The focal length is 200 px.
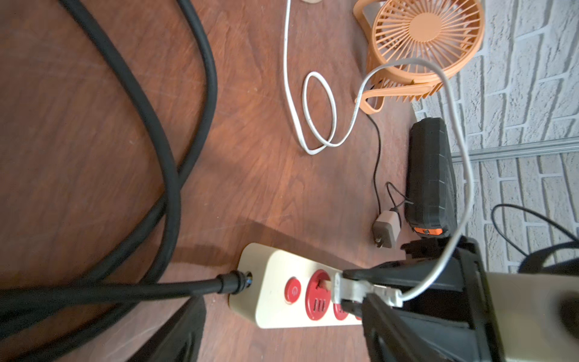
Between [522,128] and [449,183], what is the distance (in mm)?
324

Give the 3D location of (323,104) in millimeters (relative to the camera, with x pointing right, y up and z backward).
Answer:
(43, 85, -228)

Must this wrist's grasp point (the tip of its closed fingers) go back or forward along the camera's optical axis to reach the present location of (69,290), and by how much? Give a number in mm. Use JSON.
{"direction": "back", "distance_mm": 18}

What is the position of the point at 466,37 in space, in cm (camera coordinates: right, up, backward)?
(21.5, 16.5, -24.0)

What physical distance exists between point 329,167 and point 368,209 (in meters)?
0.127

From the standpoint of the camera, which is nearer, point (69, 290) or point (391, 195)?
point (69, 290)

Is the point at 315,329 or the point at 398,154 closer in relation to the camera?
the point at 315,329

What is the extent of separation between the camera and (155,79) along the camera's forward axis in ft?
0.351

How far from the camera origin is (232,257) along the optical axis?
138 millimetres

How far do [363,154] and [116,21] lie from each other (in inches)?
11.49

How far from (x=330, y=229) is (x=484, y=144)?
806 millimetres

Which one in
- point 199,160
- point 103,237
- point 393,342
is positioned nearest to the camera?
point 393,342

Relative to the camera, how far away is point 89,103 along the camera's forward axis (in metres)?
0.087

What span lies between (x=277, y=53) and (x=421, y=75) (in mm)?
186

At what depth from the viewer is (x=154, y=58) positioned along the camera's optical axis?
107mm

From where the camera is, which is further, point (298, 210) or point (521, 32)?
point (521, 32)

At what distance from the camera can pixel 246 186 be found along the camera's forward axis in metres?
0.148

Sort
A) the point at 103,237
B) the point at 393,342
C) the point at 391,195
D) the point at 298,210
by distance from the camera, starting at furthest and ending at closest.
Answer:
the point at 391,195, the point at 298,210, the point at 103,237, the point at 393,342

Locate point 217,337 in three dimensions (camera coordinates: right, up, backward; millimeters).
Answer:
(-43, -90, -129)

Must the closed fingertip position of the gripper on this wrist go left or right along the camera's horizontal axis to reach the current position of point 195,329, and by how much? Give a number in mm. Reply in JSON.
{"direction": "left", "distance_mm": 38}

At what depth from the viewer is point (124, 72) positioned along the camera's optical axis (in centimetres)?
9.2

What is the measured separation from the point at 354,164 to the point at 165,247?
0.246m

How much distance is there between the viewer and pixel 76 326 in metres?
0.083

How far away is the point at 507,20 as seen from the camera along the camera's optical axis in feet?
1.352

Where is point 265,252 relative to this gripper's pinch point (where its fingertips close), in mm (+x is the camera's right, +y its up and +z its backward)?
(-13, 10, -34)

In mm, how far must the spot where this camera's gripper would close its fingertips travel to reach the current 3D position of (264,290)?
29

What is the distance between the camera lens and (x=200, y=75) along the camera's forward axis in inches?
4.91
